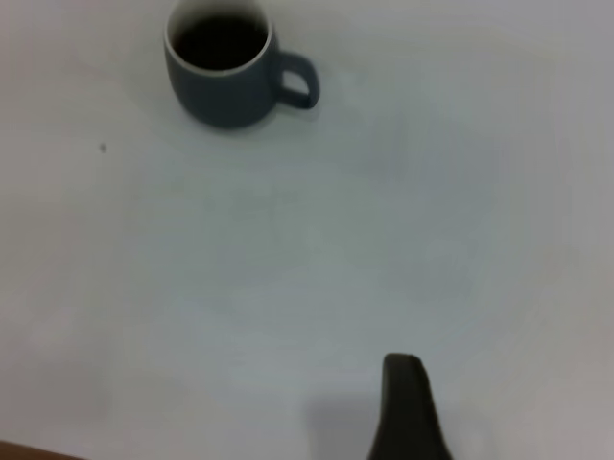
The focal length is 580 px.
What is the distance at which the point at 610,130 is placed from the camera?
53.5cm

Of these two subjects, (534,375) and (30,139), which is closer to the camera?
(534,375)

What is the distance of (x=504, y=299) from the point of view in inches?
19.10

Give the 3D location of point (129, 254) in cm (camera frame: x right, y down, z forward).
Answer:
(-14.2, 1.6, 48.3)

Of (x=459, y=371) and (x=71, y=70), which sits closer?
(x=459, y=371)

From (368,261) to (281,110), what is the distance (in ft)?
0.521

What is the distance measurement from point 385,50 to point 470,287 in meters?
0.236

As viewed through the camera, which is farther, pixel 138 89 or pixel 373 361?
pixel 138 89

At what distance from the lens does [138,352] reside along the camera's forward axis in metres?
0.459

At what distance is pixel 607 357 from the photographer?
47.5 centimetres

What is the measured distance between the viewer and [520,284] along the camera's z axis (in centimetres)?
49.0

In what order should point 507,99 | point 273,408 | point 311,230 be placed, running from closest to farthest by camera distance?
1. point 273,408
2. point 311,230
3. point 507,99

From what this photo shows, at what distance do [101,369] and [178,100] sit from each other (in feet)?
0.778

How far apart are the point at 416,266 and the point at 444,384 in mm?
97

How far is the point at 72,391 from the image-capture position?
1.471 ft

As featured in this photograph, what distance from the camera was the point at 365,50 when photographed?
55.2cm

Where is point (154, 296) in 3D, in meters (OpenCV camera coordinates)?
(-0.119, 0.050, 0.473)

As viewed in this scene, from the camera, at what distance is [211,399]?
1.481 ft

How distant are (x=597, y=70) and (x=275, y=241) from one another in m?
0.346

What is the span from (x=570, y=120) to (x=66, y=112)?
0.453m

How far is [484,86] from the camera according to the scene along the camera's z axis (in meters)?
0.545

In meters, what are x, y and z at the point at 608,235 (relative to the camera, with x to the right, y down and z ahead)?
(0.263, 0.000, 0.505)

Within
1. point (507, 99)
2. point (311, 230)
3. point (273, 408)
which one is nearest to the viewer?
point (273, 408)
